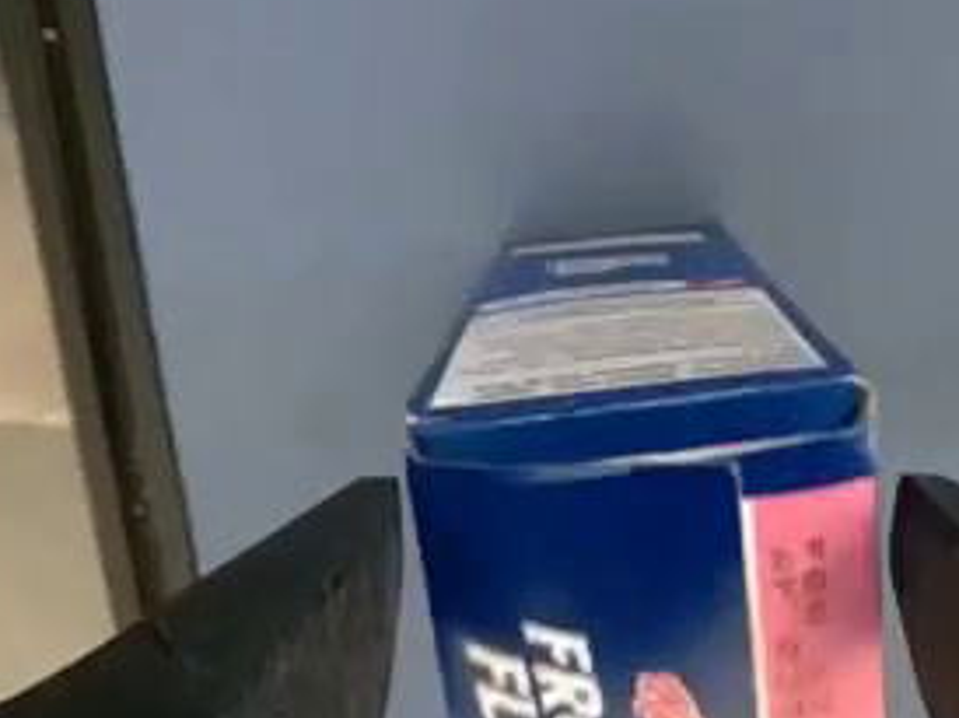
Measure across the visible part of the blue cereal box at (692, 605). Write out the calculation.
True size ≈ 4.1 cm
Edge pixels: (432, 615), (880, 599)
Size in pixels = √((880 − 432)² + (615 − 599)²) = 448 px
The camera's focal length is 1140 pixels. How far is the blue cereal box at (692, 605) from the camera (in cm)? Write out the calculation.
Distance from the camera = focal length × true size ÷ size in pixels = 1140 × 4.1 ÷ 448 = 10.4 cm
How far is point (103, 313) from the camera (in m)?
0.234
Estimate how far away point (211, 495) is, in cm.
24.1
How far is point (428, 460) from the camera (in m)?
0.102
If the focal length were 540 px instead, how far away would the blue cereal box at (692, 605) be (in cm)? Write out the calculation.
Distance from the camera = focal length × true size ÷ size in pixels = 540 × 4.1 ÷ 448 = 4.9 cm
